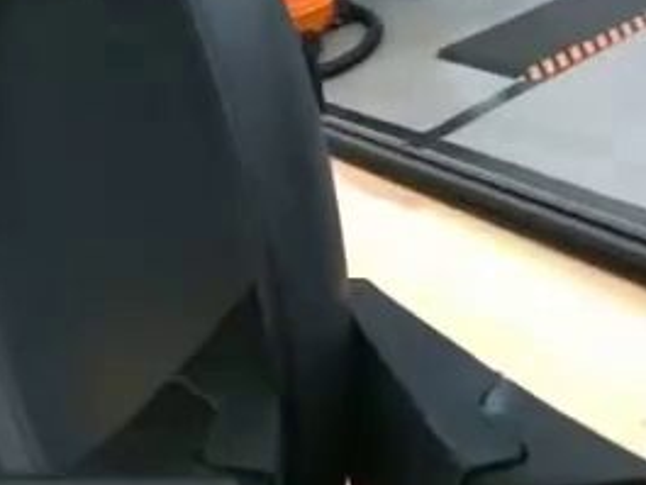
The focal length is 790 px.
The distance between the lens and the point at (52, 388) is 18.4 centimeters.
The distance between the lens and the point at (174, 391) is 7.2 centimeters.
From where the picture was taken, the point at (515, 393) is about 7.5 centimeters away.
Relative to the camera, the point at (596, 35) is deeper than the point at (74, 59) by 235.2 centimeters.
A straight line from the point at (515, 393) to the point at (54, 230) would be 12.6 centimeters long.
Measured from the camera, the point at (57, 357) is 18.2 centimeters away.
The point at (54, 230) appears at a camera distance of 17.3 centimeters.
